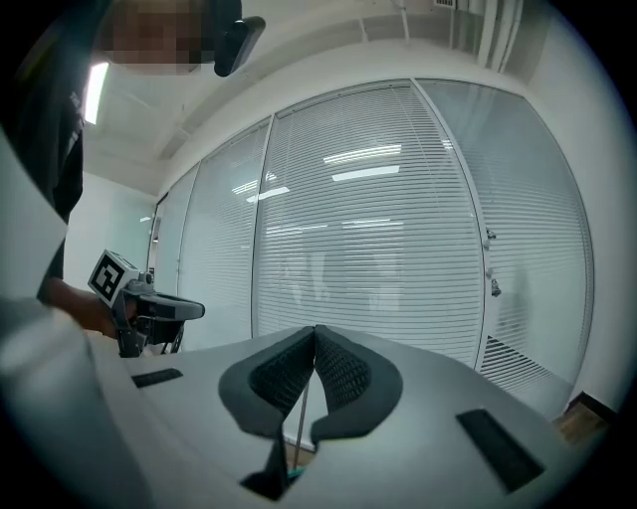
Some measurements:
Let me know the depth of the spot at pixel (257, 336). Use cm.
74.9
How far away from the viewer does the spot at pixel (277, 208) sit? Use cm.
81.5
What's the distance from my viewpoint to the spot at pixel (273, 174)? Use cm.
87.2
